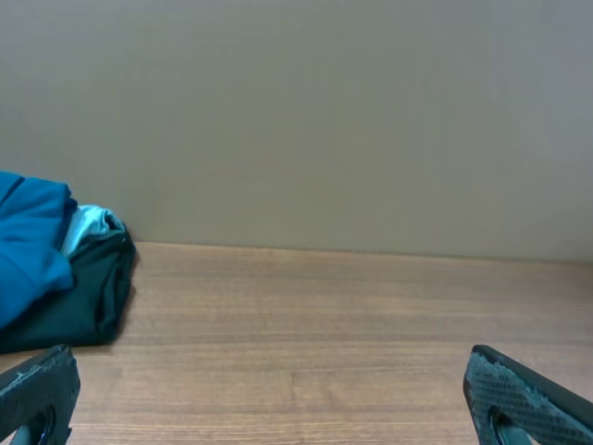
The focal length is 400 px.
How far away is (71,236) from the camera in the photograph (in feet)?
1.531

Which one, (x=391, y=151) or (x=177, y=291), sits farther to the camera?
(x=391, y=151)

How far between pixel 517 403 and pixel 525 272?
2.313 feet

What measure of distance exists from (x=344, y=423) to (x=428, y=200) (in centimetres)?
41.2

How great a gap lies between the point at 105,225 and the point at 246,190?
20.5 centimetres

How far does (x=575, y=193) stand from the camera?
27.53 inches

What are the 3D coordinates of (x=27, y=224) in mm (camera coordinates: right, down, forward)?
(-297, 2, 424)

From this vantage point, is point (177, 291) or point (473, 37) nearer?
point (177, 291)

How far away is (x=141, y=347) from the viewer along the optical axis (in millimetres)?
398

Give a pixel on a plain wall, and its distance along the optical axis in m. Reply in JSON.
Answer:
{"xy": [349, 111], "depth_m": 0.577}

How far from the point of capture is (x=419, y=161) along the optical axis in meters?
0.627

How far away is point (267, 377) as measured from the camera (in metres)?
0.388

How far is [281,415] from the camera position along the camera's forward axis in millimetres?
348

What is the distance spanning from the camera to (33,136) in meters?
0.523

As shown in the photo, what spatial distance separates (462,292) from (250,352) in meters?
0.345

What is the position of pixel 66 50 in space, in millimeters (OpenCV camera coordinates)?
(-290, -217, 486)

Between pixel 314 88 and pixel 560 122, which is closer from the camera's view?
pixel 314 88

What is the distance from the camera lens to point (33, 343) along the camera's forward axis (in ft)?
1.198
